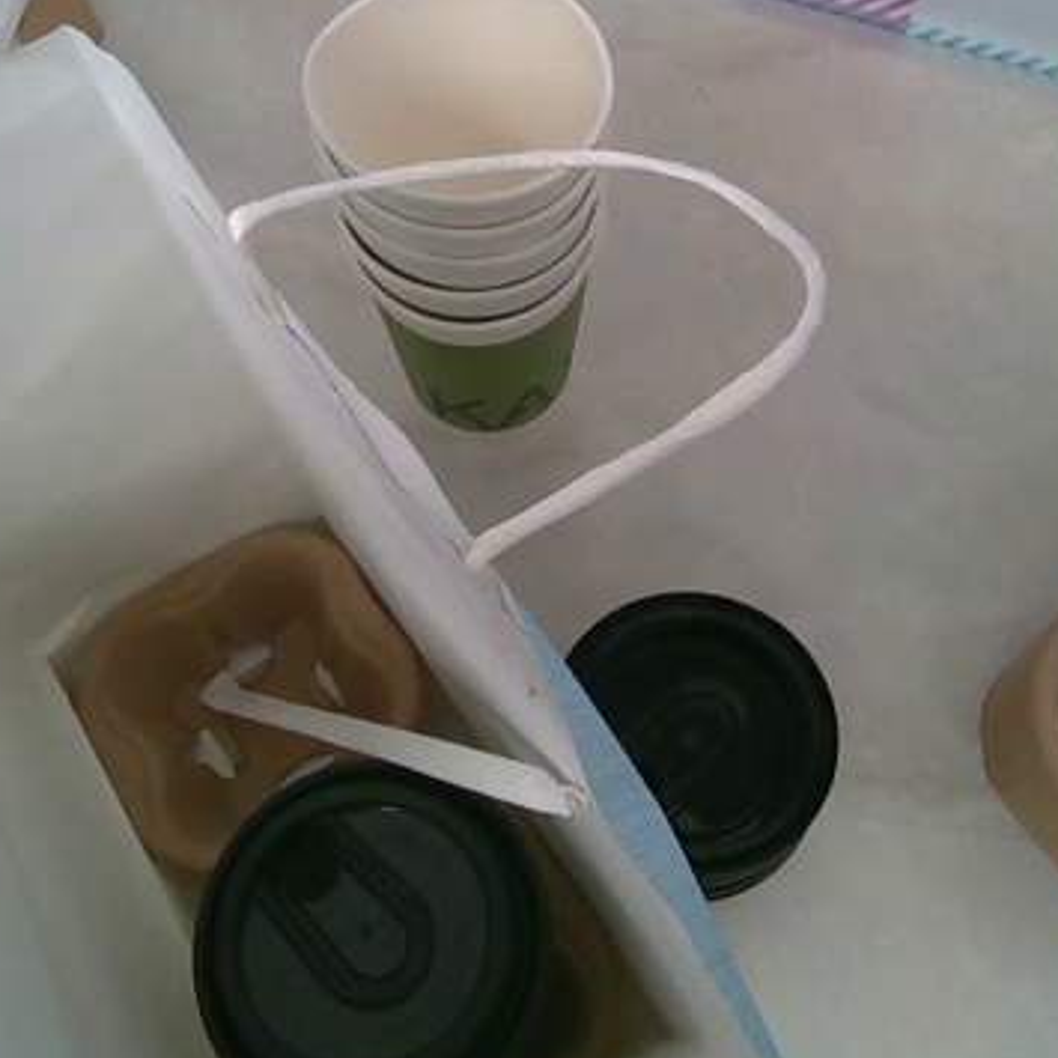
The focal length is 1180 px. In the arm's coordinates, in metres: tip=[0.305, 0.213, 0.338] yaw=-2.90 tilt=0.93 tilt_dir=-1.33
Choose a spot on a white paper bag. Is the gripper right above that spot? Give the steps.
White paper bag: pixel (4, 365)
Where the gripper would land: (533, 1019)
Offset right in the image ≈ -0.117 m
Offset up in the image ≈ 0.134 m
Image right, in the arm's axes = (cos(yaw), sin(yaw)) = (cos(-2.90), sin(-2.90)) = (-0.971, -0.239)
Image up, in the arm's axes = (-sin(yaw), cos(yaw)) = (0.239, -0.971)
Move = offset right × image right + offset up × image up = -0.117 × (-0.971, -0.239) + 0.134 × (0.239, -0.971) = (0.146, -0.102) m
Target = tip + move = (0.305, 0.213) + (0.146, -0.102) = (0.451, 0.111) m
Distance to move = √(0.146² + (-0.102)²) = 0.178 m
Lined up (within 0.02 m)? 0.178 ≥ 0.02, so no
